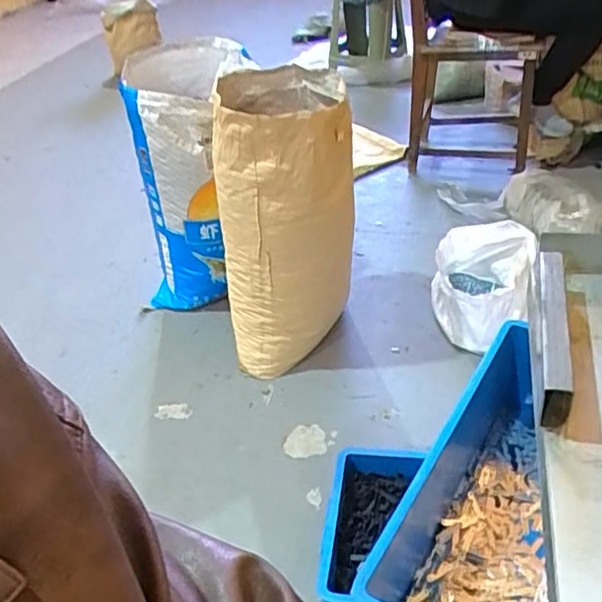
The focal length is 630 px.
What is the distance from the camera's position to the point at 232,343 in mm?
1798

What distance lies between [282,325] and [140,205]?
4.404 ft

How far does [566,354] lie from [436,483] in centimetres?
70.4

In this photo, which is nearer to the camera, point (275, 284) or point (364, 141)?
point (275, 284)

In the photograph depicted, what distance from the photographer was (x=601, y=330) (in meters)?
0.53

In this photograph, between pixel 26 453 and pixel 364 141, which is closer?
pixel 26 453

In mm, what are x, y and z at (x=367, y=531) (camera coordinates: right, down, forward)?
(118, 410, 1122)

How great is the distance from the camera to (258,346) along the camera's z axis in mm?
1681

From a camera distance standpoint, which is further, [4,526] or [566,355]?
[566,355]

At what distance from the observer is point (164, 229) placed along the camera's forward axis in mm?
1844

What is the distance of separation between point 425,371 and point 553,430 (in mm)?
1222

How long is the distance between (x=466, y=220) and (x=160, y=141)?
47.08 inches

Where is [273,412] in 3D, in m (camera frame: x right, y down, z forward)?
(-0.072, 0.287, 1.631)

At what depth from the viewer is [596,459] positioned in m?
0.43

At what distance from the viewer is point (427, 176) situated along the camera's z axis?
268.2 centimetres

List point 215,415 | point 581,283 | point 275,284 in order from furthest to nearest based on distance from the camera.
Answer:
point 215,415 > point 275,284 > point 581,283

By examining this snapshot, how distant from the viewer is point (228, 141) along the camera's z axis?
1.38 meters

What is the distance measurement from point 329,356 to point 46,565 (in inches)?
63.31

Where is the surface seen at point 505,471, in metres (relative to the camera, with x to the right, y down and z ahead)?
(0.367, 0.306, 1.133)

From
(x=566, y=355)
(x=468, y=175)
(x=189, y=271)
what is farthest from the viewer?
(x=468, y=175)

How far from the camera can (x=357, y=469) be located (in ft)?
4.01

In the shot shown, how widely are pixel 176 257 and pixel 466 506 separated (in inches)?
45.48

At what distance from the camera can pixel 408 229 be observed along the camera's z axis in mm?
2323
